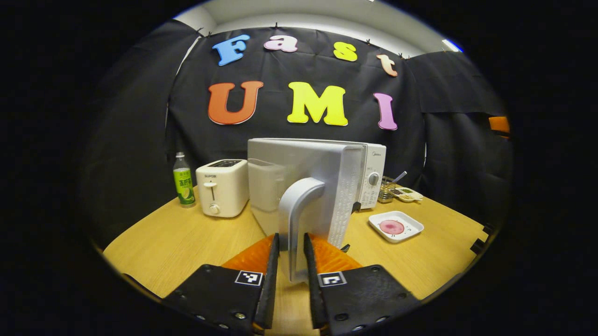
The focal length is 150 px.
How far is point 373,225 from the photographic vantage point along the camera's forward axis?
33.6cm

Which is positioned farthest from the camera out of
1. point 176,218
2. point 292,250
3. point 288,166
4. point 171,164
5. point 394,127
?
point 394,127

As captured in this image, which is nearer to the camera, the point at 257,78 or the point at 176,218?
the point at 176,218

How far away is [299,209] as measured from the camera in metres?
0.119

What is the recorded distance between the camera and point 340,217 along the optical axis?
5.00 inches

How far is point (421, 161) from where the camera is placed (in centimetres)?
83.0

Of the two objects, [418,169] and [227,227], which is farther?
[418,169]

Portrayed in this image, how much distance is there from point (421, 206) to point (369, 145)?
40.3cm

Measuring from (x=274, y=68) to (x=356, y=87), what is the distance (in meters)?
0.511

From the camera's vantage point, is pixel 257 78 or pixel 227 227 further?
pixel 257 78

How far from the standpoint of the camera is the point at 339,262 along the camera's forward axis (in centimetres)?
8.3

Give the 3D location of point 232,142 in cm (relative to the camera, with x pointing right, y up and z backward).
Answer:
(-32.5, 16.0, -69.4)

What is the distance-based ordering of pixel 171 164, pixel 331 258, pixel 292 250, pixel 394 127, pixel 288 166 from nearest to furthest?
pixel 331 258 < pixel 292 250 < pixel 288 166 < pixel 171 164 < pixel 394 127

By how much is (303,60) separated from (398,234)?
3.489 ft

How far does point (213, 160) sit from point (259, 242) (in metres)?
0.702

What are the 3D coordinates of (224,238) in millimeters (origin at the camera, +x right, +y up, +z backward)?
(-167, -178, -281)

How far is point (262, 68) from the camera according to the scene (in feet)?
2.170

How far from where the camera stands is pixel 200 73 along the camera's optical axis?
56.9 centimetres

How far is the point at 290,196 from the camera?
12.5cm

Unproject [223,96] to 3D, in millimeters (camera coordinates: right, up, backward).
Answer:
(-394, 447, -644)

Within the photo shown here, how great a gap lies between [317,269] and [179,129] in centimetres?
90.5

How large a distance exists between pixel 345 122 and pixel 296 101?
0.983ft

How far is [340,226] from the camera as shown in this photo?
13.1 cm
